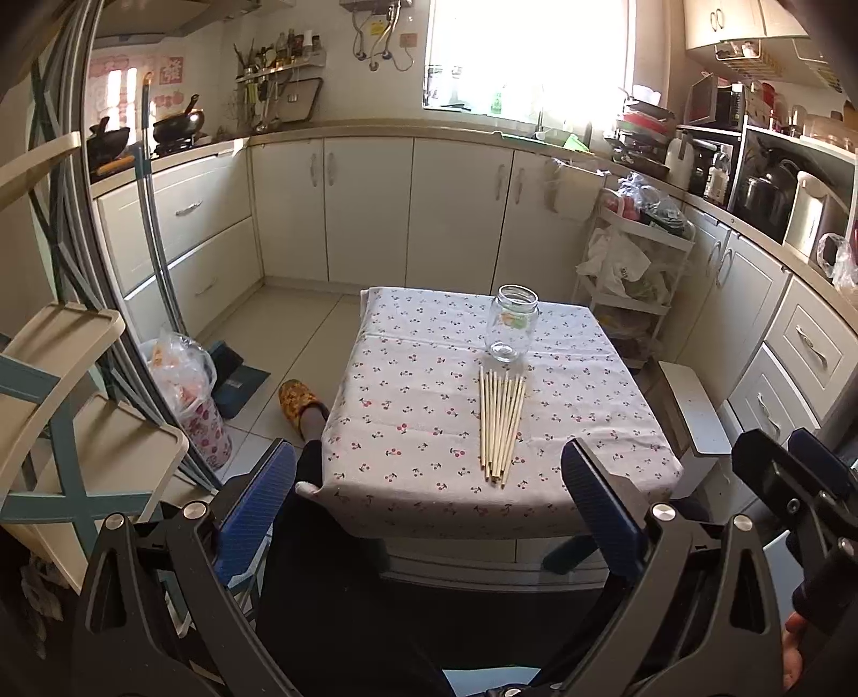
Prompt: With axes x right, y down, z forward, give the vector in cm that goes from the camera to the jar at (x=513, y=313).
Response: (13.9, -5.7, 51.4)

